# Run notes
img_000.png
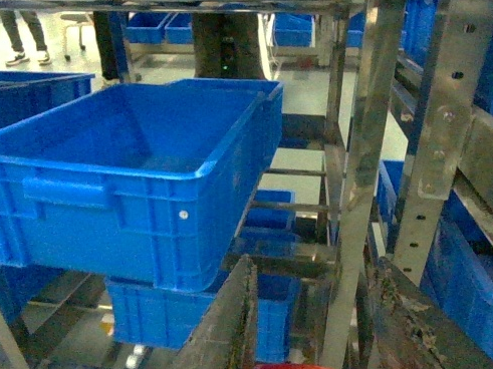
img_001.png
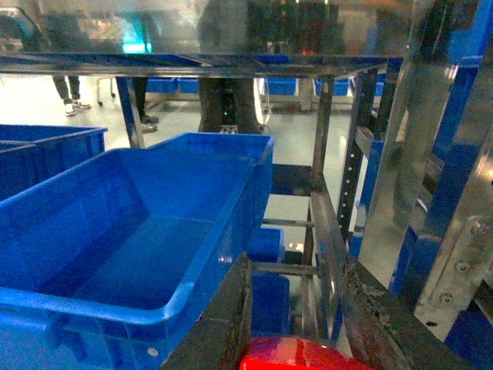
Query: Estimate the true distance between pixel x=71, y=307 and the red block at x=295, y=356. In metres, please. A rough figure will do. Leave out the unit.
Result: 0.25
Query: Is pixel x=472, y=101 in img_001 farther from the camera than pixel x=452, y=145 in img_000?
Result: no
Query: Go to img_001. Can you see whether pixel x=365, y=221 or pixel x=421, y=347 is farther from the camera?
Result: pixel x=365, y=221
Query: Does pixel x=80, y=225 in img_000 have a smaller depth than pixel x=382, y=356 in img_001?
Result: no
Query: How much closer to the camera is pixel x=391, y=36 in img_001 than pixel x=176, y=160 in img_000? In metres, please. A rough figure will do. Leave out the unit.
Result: 0.70
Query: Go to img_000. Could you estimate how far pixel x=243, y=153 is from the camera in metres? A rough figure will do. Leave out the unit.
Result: 0.64
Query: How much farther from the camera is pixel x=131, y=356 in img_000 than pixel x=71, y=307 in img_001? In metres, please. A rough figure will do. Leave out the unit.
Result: 0.69
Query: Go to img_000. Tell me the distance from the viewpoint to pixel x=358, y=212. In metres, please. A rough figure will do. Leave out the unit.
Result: 0.53
